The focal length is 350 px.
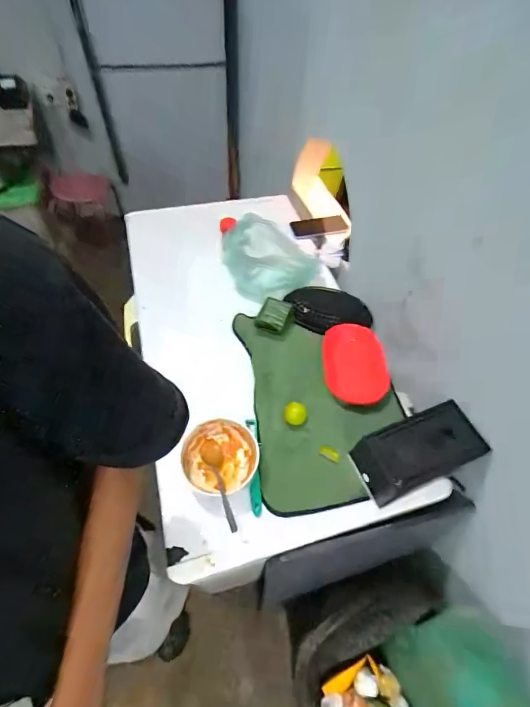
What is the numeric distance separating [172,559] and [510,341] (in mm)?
776

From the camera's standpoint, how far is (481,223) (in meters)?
0.492

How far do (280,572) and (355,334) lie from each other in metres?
0.684

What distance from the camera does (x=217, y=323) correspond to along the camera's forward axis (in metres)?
0.797

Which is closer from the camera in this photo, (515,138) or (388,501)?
(515,138)

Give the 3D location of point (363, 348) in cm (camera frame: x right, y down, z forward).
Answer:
(22.2, -1.2, 79.4)

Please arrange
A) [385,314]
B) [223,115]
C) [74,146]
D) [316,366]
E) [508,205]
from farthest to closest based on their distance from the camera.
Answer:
[74,146] → [223,115] → [316,366] → [385,314] → [508,205]

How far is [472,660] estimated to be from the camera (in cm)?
56.6

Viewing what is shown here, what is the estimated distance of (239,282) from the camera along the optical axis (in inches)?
33.79

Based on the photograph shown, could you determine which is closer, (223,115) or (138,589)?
(138,589)

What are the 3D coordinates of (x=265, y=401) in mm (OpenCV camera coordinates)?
(1, 100, 738)

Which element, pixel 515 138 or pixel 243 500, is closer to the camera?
pixel 515 138

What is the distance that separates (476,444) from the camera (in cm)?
58.9

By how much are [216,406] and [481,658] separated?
631 mm

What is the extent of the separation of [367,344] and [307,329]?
0.454 ft

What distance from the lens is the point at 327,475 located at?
0.666m

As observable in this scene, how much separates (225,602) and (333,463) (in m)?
0.734

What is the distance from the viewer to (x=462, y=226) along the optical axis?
0.494m

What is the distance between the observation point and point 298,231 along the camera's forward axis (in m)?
1.035

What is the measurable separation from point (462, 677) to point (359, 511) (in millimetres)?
291

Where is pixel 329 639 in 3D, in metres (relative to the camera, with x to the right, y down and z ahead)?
(0.134, 0.594, 0.736)

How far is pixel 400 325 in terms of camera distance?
77.9 cm

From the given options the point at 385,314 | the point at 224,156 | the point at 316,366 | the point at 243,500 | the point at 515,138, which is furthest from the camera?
the point at 224,156
